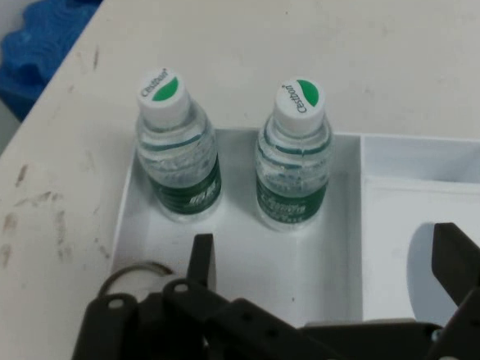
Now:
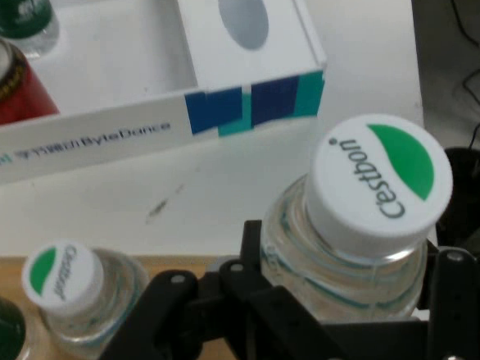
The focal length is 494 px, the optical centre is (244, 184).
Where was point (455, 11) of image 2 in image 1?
out of view
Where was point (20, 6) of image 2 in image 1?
[193, 198]
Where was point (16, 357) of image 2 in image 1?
out of view
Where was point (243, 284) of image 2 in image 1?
on the gripper
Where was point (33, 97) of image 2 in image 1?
hidden
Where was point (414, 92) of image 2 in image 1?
out of view
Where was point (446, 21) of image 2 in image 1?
out of view
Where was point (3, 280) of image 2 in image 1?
out of view
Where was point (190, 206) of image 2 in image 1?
out of view
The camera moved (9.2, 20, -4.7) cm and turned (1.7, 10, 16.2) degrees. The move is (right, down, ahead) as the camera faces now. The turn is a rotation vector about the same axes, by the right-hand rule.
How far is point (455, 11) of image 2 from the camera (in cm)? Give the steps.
In image 1: out of view, so can't triangulate
Depth ~ 127.5 cm
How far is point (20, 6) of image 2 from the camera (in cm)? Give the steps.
In image 1: (193, 198)
Lens distortion: small
Corrected for the turn = (193, 198) rotated by (-1.7, -10, -16.2) degrees = (113, 240)
Parallax in y = 240 - 6 = 234 px
Pixels from centre = 240 - 184 = 56 px
Depth = (focal length * move down - pixels from centre * move ahead) / parallax = (494 * 20 - 56 * (-4.7)) / 234 = (9880 - (-263.2)) / 234 = 10143.2 / 234 = 43.3 cm
